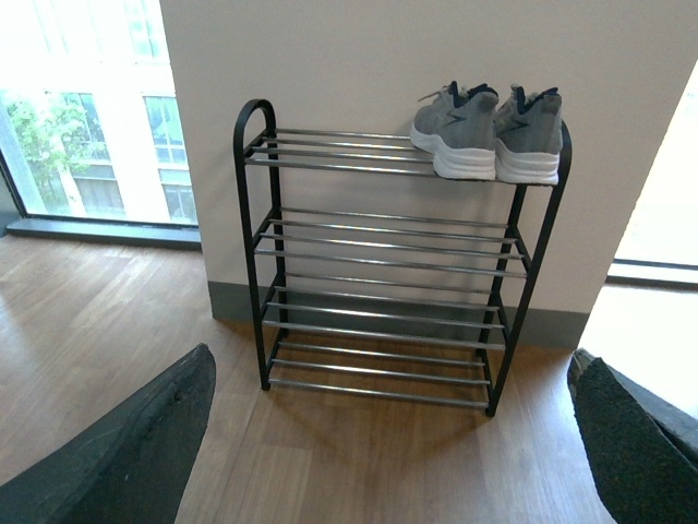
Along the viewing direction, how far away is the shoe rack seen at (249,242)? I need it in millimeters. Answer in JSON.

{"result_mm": 758}

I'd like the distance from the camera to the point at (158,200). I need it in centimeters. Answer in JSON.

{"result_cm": 152.3}

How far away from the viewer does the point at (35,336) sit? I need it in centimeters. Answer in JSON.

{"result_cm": 106.9}

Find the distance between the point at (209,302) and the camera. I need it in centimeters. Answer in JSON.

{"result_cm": 118.5}

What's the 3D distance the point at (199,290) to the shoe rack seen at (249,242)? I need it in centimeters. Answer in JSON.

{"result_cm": 54.7}

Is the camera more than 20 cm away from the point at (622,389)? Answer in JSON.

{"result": false}

